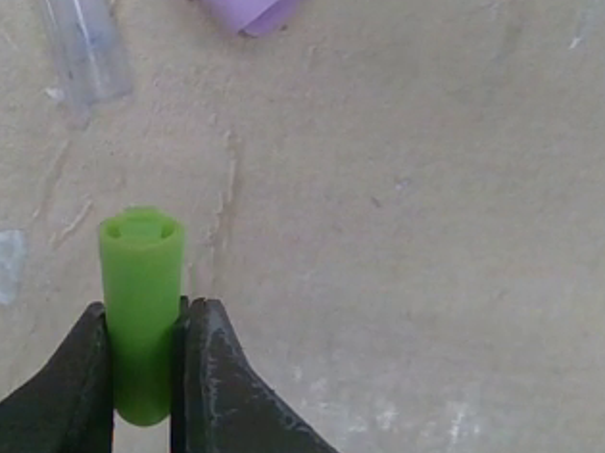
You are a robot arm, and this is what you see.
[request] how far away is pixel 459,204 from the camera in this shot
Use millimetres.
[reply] 207 millimetres.
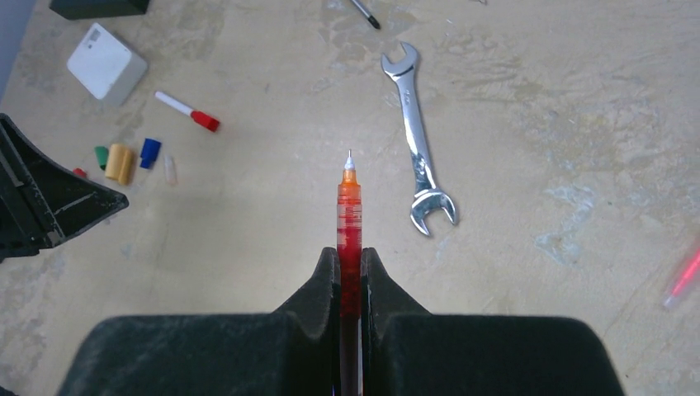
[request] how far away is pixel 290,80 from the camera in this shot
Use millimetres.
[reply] 357 millimetres.
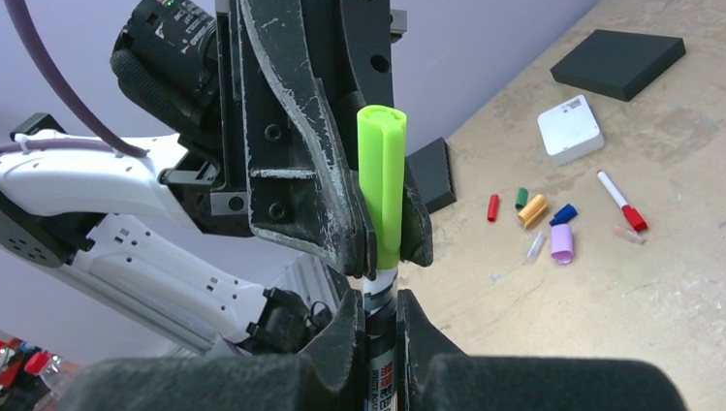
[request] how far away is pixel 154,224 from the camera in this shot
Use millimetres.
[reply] 743 millimetres.
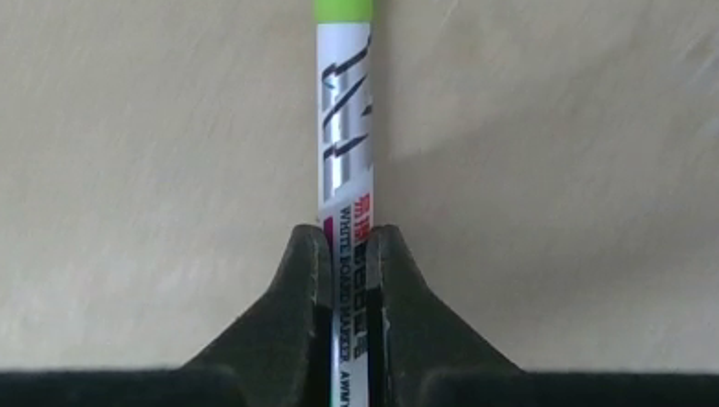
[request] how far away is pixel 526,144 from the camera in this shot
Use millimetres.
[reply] 149 millimetres.
